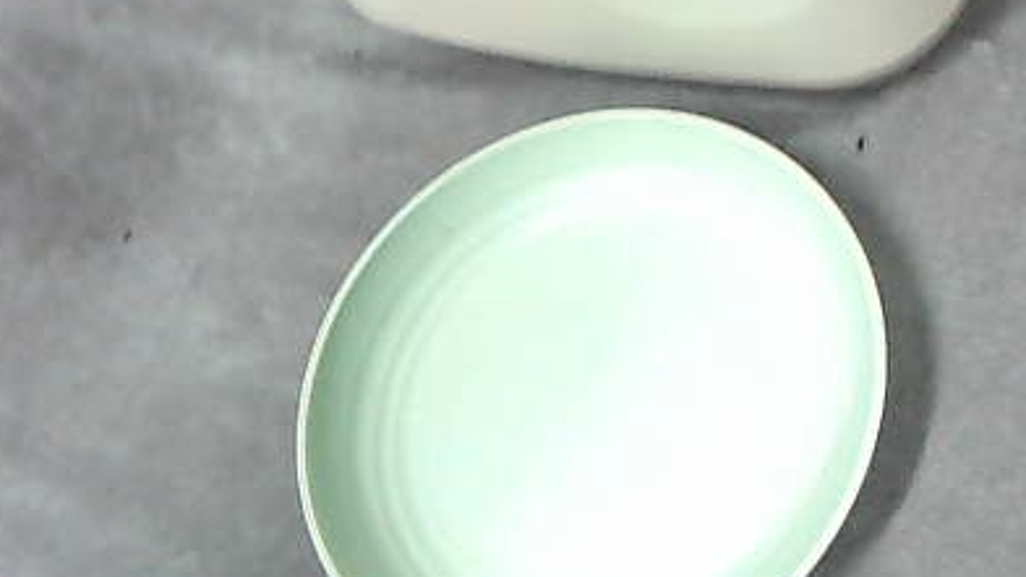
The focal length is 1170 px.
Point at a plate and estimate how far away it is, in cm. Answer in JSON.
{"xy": [593, 395], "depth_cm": 38.9}
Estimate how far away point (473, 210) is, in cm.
40.5
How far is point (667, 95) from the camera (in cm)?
42.4
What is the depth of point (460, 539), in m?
0.386
